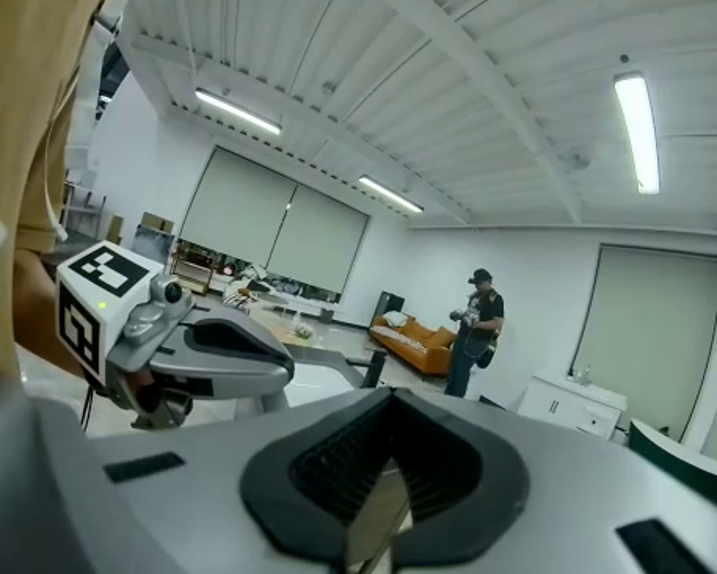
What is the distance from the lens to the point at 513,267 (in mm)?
3104

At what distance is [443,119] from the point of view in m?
1.910

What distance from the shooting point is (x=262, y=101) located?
2.292m

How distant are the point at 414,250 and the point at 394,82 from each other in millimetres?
3875

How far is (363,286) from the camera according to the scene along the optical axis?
539.5cm

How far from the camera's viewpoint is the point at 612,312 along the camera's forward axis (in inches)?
71.73

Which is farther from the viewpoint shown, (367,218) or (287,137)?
(367,218)

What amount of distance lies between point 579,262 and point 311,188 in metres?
4.863

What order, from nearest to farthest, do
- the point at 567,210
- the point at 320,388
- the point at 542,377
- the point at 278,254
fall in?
the point at 320,388 → the point at 542,377 → the point at 567,210 → the point at 278,254

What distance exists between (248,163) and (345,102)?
2.866m

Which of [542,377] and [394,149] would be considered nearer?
[542,377]

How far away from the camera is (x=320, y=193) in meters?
4.800

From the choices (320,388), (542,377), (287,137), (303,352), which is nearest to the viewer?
(320,388)

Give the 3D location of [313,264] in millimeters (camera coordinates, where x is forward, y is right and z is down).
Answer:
(5016, -965, -476)

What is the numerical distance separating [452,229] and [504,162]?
7.724ft

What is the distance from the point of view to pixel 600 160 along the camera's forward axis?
4.278 ft

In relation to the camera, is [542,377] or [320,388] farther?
[542,377]

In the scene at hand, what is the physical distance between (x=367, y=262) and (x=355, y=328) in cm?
150.9

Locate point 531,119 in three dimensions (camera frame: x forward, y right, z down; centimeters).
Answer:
(133.5, 133.8, -135.2)

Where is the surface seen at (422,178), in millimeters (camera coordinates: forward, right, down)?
(3271, 938, -1651)

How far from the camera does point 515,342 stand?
2.819m

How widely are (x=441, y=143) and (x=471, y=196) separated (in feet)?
4.012

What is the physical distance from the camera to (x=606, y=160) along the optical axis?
1.262 m
